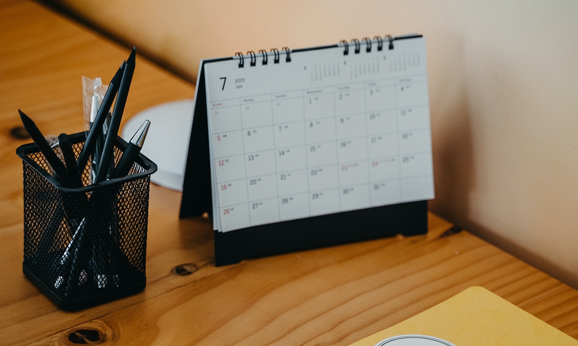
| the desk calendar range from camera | 676mm |
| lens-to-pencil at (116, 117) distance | 599mm |
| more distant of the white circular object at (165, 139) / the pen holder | the white circular object |
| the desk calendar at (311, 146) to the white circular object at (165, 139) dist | 166mm |
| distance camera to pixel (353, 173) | 691mm |
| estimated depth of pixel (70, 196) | 582mm |
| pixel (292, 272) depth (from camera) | 663mm |
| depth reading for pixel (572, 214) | 652mm |
